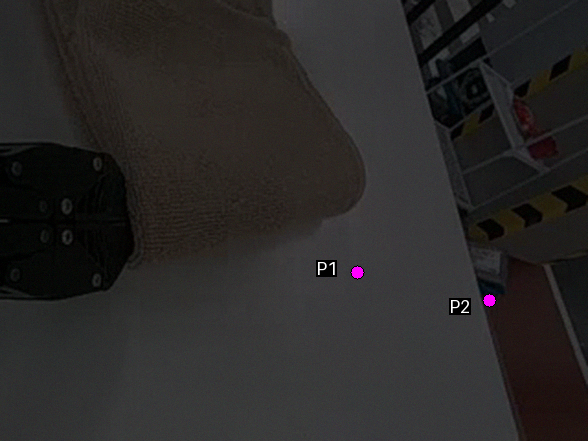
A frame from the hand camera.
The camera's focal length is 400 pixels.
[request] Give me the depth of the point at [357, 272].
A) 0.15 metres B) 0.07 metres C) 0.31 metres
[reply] C
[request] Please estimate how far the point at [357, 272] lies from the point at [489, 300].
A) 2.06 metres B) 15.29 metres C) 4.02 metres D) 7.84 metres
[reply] A
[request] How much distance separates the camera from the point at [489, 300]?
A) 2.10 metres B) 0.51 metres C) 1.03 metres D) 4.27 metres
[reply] A
